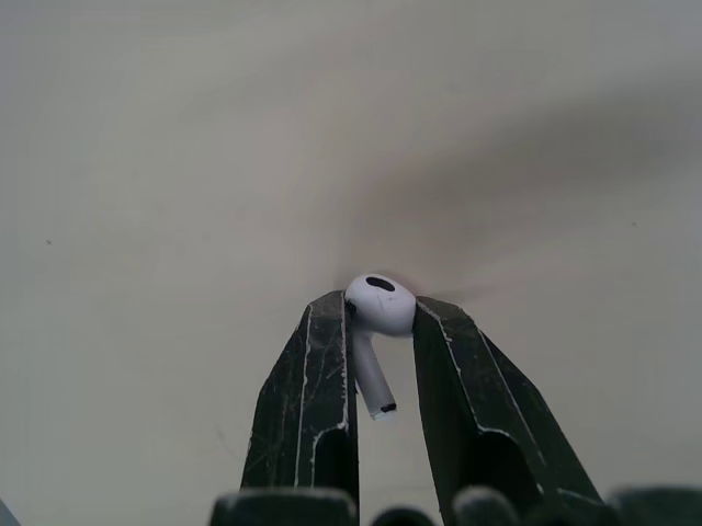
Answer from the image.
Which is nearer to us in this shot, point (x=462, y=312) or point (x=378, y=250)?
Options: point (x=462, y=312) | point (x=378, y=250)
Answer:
point (x=462, y=312)
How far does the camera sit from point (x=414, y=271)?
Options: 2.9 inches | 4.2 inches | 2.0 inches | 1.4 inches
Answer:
4.2 inches
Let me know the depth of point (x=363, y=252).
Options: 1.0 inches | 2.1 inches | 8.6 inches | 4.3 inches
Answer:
4.3 inches
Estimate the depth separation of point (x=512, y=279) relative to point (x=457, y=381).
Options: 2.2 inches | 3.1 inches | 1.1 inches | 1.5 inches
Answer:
1.5 inches
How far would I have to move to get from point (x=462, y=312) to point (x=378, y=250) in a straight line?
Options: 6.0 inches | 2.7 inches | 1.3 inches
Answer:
1.3 inches
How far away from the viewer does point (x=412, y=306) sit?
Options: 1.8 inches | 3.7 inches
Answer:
3.7 inches
